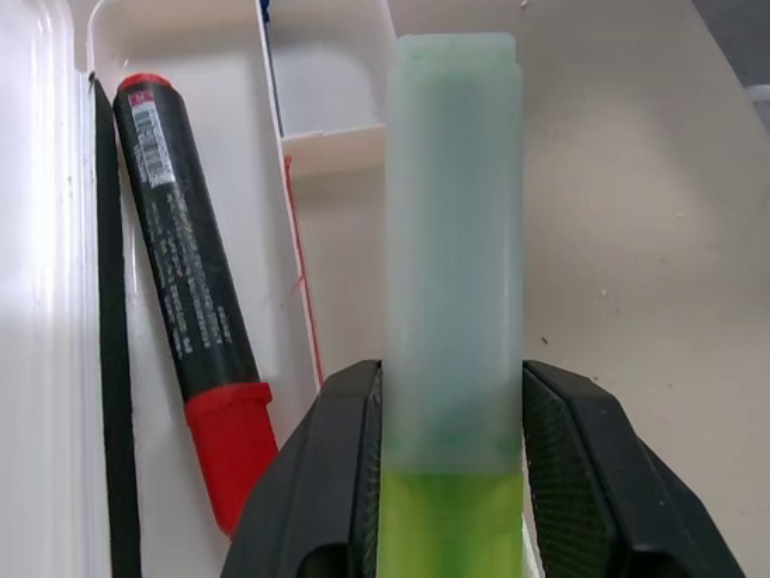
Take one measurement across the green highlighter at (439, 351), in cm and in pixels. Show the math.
True size ≈ 2.4 cm
Edge pixels: (387, 350), (520, 353)
Size in the image = √((520 - 387)² + (353 - 350)²) = 133 px
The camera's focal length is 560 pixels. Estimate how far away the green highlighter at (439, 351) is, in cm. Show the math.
Depth = focal length × true size / size in the image = 560 × 2.4 / 133 = 10.1 cm
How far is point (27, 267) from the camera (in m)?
0.122
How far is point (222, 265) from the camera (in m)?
0.134
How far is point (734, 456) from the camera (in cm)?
13.6
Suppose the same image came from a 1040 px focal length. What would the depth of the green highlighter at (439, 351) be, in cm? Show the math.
Depth = focal length × true size / size in the image = 1040 × 2.4 / 133 = 18.8 cm
